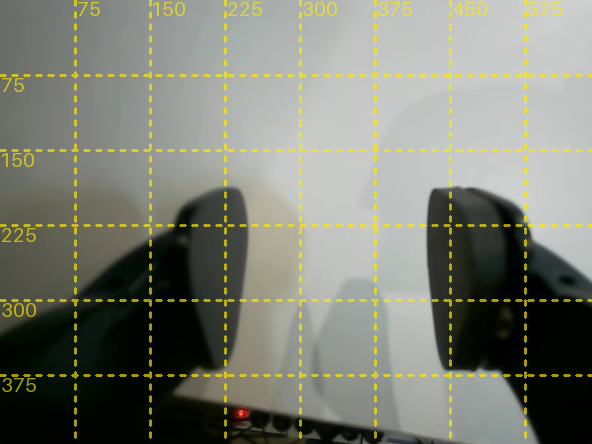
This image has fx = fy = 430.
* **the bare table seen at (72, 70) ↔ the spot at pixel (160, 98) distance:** 4.5 cm.
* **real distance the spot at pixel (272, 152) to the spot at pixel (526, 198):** 9.6 cm.
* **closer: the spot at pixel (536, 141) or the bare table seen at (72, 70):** The spot at pixel (536, 141).
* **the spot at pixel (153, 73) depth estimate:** 19.0 cm.
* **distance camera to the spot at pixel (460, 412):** 13.1 cm.
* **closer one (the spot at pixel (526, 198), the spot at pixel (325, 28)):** The spot at pixel (526, 198).
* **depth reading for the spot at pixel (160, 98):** 18.5 cm.
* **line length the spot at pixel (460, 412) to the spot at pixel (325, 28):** 15.6 cm.
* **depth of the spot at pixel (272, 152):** 16.8 cm.
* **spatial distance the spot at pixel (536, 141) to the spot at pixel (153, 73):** 15.7 cm.
